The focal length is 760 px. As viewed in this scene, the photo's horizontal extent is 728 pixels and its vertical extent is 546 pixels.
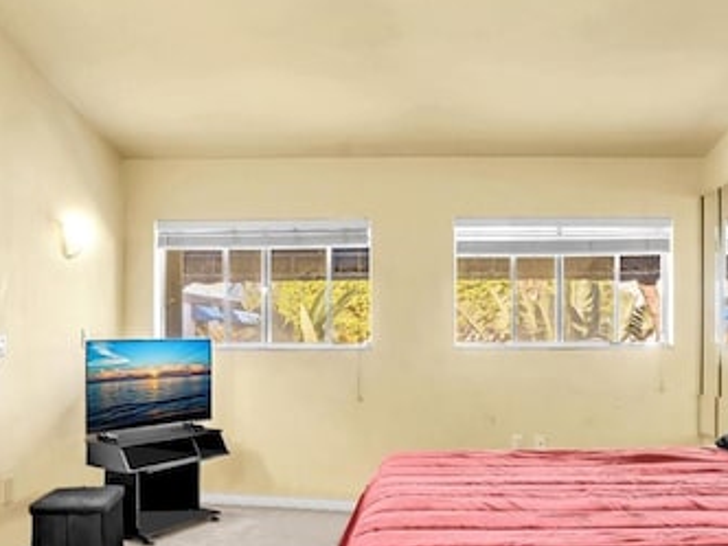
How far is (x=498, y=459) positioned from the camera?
3121 millimetres

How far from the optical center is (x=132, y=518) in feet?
14.8

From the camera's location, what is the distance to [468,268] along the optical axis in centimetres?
517

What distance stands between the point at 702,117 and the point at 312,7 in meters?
2.39

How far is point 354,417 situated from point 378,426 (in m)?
0.18

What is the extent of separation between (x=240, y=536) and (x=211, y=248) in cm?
203

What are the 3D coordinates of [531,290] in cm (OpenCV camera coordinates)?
(114, 13, 510)

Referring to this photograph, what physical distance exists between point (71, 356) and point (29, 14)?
1875 millimetres

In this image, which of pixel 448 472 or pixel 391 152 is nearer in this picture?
pixel 448 472

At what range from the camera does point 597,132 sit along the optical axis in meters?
4.78

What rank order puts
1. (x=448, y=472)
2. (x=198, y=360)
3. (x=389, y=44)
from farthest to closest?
(x=198, y=360) → (x=389, y=44) → (x=448, y=472)

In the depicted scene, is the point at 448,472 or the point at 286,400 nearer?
the point at 448,472

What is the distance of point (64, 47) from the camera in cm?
427

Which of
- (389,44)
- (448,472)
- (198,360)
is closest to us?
(448,472)

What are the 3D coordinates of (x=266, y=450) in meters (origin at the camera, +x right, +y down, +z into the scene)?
(-0.67, 1.25, 5.24)

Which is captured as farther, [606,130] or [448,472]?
[606,130]

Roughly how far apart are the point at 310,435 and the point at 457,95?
7.96 ft

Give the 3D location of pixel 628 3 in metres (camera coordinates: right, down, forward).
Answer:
(1.22, -1.22, 3.57)

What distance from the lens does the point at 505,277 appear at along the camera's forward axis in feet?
16.8

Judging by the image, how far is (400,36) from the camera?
13.0 ft

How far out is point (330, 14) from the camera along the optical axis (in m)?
3.83

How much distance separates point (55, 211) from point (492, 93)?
2.59 metres

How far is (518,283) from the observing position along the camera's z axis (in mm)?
5115
